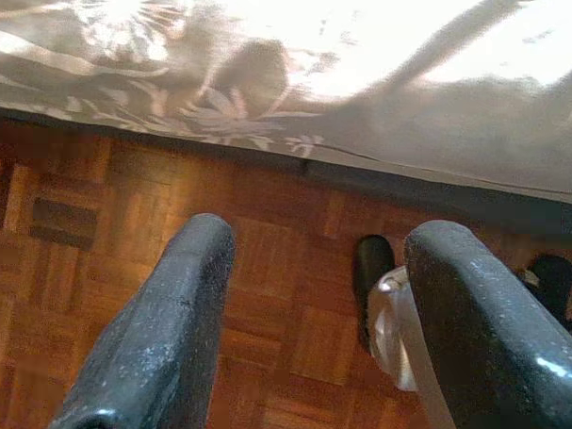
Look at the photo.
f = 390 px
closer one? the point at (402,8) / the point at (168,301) the point at (168,301)
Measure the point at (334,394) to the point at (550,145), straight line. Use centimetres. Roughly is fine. roughly 60 cm
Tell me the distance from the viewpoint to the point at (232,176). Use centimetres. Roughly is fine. roughly 70 cm
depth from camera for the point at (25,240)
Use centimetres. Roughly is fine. roughly 74 cm
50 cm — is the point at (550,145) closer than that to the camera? yes
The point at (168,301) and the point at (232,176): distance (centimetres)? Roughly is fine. roughly 65 cm
